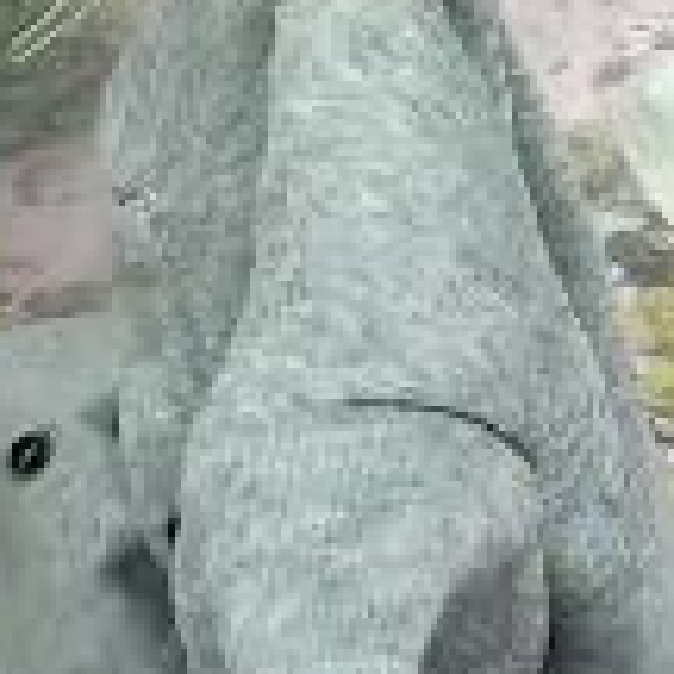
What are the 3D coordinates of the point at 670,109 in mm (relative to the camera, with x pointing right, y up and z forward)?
(147, 99, 655)

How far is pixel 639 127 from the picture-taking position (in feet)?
2.175

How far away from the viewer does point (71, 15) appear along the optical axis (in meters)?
1.022

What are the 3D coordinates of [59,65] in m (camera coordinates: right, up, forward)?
(-0.182, 0.175, 0.970)

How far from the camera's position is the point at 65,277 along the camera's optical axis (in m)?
0.772

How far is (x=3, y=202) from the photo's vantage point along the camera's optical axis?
864mm

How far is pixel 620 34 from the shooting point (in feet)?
2.456

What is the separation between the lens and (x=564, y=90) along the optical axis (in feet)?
2.392

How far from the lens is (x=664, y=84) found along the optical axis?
667 millimetres

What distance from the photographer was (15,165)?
0.891 m

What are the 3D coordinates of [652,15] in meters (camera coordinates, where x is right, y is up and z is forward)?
(0.158, 0.159, 0.751)

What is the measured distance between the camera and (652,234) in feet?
2.060
